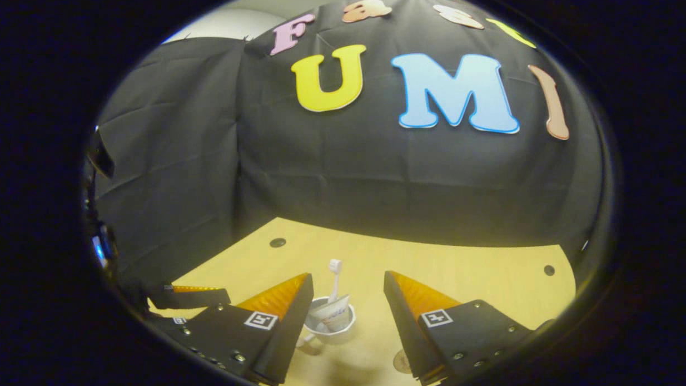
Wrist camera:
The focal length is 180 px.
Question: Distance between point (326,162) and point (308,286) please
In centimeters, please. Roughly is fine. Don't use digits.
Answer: Fifty-five centimetres

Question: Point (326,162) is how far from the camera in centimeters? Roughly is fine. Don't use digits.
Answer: Sixty-four centimetres

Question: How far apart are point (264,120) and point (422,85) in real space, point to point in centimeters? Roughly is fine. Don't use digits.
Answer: Sixty-two centimetres

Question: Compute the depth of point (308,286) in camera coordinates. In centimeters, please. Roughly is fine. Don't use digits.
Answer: Thirteen centimetres

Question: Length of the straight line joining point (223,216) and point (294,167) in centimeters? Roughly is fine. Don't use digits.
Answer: Fifty-one centimetres

